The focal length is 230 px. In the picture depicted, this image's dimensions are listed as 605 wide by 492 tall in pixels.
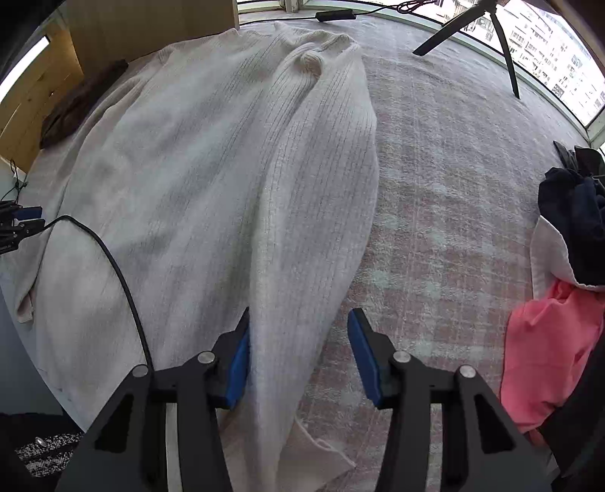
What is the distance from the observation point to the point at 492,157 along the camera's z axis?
0.477 ft

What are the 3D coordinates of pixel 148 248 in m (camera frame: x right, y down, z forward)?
(-0.107, -0.004, 0.133)

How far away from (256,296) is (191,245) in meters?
0.062

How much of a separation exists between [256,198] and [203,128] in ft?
0.313

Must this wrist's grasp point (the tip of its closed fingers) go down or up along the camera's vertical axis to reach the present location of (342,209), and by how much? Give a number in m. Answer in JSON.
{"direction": "up", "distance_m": 0.060}

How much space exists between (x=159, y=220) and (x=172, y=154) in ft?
0.198

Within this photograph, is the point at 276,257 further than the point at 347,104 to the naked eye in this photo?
No

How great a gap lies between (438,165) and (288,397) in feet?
0.590

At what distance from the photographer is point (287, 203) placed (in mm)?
112

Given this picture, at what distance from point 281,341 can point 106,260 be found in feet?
0.494

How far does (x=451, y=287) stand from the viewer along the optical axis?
11.9 centimetres

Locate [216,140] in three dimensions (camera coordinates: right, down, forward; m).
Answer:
(-0.066, -0.084, 0.151)

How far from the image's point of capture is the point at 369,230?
0.126 metres

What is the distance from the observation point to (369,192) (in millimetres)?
128

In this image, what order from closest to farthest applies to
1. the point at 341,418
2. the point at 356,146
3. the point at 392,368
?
1. the point at 392,368
2. the point at 341,418
3. the point at 356,146

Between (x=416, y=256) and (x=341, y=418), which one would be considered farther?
(x=416, y=256)

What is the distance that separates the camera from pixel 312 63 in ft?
0.466

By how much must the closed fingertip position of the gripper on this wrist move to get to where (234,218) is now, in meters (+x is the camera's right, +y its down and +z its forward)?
(-0.042, -0.057, 0.001)

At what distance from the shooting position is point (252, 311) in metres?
0.097

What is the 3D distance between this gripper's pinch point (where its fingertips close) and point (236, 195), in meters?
0.084

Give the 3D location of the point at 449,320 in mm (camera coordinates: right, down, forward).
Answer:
(85, 40, 114)

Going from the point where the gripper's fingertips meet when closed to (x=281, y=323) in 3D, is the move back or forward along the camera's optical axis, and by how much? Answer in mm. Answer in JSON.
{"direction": "back", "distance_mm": 28}

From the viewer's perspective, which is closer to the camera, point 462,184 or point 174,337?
point 174,337

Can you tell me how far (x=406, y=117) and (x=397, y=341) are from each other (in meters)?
0.171

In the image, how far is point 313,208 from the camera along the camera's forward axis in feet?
0.383

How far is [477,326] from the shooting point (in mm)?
111

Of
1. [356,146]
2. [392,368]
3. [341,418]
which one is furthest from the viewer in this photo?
[356,146]
